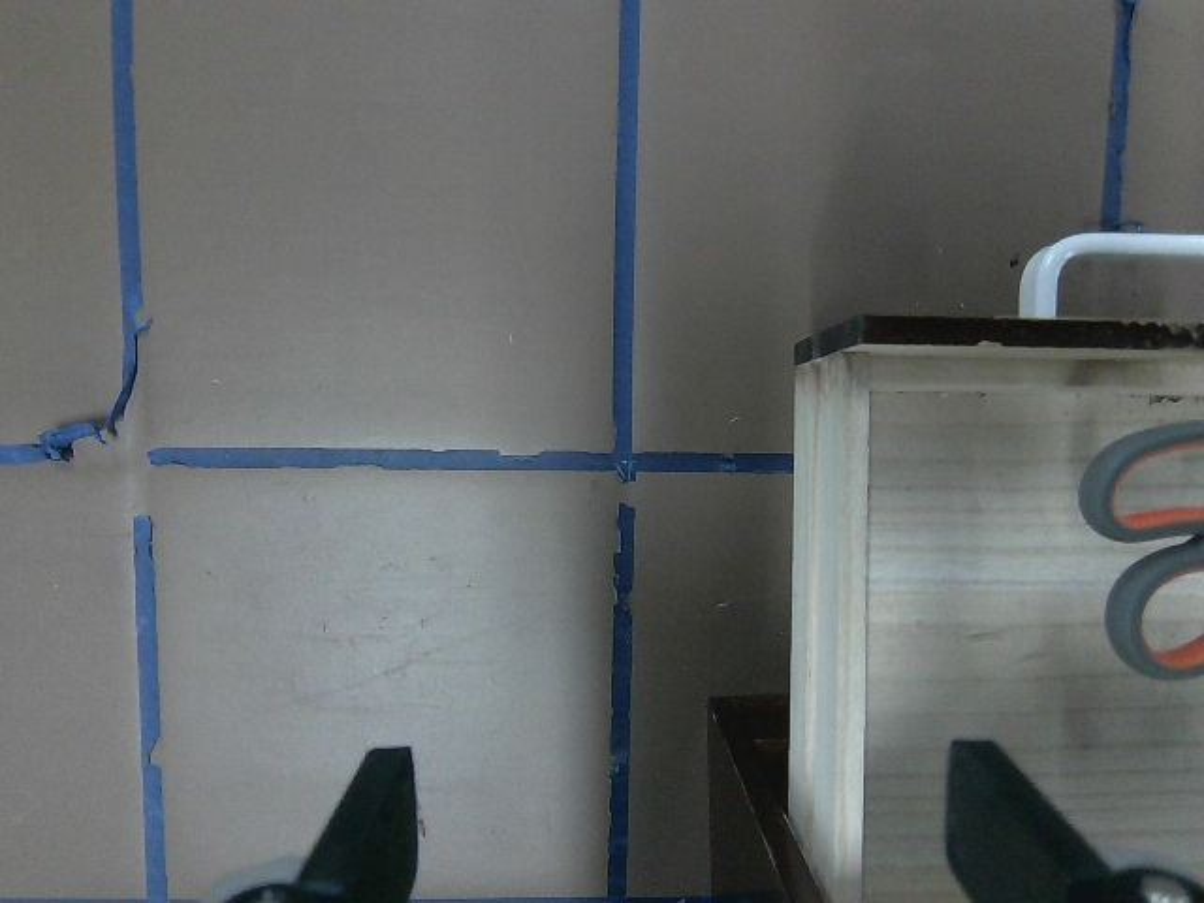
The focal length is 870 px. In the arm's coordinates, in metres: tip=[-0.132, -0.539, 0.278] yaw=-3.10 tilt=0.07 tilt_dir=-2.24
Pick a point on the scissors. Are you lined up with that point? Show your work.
Scissors: pixel (1163, 565)
Spot straight below the gripper: (609, 534)
Error right in the picture ≈ 0.205 m
Error up in the picture ≈ 0.002 m
Picture right, in the arm's axes = (cos(yaw), sin(yaw)) = (cos(-3.10), sin(-3.10)) = (-0.999, -0.042)
Picture up, in the arm's axes = (-sin(yaw), cos(yaw)) = (0.042, -0.999)
Move = error right * picture right + error up * picture up = 0.205 * (-0.999, -0.042) + 0.002 * (0.042, -0.999) = (-0.205, -0.011) m
Goal = tip + move = (-0.132, -0.539) + (-0.205, -0.011) = (-0.337, -0.550) m
Length of the move = sqrt((-0.205)^2 + (-0.011)^2) = 0.205 m
Lined up (within 0.02 m)? 0.205 >= 0.02, so no
